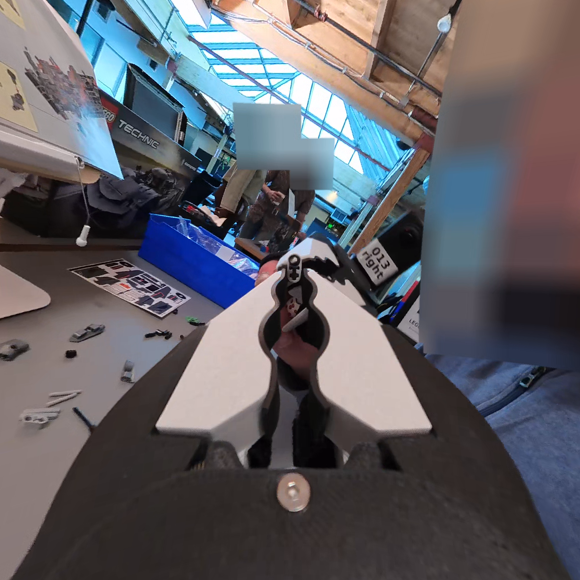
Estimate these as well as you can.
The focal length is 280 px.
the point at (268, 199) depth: 238 centimetres.
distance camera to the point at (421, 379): 7 centimetres.
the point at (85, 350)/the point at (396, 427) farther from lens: The point at (85, 350).
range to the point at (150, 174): 64 centimetres.
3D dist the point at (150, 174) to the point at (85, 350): 46 centimetres.
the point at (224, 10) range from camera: 400 centimetres.
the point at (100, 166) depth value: 38 centimetres.
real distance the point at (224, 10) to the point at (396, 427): 558 centimetres.
